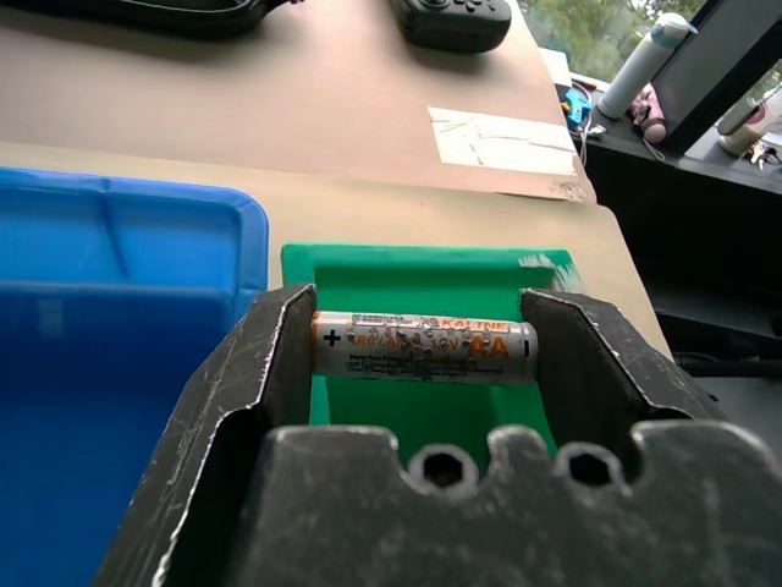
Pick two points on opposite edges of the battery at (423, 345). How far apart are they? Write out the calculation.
True size ≈ 1.3 cm
Edge pixels: (422, 380), (425, 316)
Size in pixels = √((425 - 422)² + (380 - 316)²) = 64 px
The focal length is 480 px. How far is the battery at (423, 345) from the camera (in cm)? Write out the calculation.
Distance from the camera = focal length × true size / size in pixels = 480 × 1.3 / 64 = 9.8 cm
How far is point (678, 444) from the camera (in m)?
0.060
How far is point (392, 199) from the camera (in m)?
0.267
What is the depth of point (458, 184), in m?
0.299
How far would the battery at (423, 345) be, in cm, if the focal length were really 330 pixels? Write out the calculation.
Distance from the camera = focal length × true size / size in pixels = 330 × 1.3 / 64 = 6.7 cm
